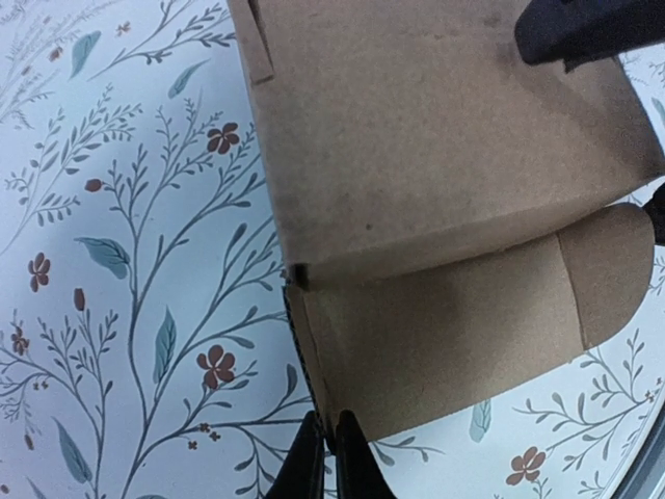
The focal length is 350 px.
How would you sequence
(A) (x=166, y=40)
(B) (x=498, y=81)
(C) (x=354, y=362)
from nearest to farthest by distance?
(B) (x=498, y=81)
(C) (x=354, y=362)
(A) (x=166, y=40)

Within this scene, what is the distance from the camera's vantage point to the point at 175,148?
0.436 ft

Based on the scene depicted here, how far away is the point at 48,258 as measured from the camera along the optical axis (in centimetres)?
12.4

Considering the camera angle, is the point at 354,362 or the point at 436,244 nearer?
the point at 436,244

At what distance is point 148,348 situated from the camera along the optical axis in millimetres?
119

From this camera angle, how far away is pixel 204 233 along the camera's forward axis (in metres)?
0.127

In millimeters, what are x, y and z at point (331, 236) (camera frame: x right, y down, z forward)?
(0, -1, 58)

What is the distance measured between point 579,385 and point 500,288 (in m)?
0.062

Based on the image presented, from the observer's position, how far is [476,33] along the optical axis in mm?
63

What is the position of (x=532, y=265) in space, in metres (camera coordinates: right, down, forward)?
(0.078, 0.008, 0.121)

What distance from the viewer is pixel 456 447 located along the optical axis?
114 mm

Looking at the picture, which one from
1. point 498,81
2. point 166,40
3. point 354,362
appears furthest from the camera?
point 166,40

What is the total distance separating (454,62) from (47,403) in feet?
0.632

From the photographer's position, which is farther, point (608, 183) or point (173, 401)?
point (173, 401)

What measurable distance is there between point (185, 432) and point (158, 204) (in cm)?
8.9

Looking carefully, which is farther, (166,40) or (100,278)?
(166,40)

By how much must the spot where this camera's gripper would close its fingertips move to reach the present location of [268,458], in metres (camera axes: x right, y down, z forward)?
(-0.023, 0.026, 0.020)

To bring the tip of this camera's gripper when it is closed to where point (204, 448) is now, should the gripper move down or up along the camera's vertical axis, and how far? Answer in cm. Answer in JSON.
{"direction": "down", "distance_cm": 2.4}

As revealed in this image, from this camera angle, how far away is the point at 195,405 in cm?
11.6

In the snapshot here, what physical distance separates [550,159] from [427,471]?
0.115 metres

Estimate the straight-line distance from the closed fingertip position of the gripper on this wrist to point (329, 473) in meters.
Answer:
0.036

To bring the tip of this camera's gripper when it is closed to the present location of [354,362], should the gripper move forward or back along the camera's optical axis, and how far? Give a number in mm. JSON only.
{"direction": "forward", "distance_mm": 19}

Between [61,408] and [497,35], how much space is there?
20.0 cm

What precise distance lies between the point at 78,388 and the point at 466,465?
160 mm

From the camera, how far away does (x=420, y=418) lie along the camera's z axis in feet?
0.374

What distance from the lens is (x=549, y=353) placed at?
118 millimetres

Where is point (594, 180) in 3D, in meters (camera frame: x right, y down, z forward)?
(0.058, -0.014, 0.062)
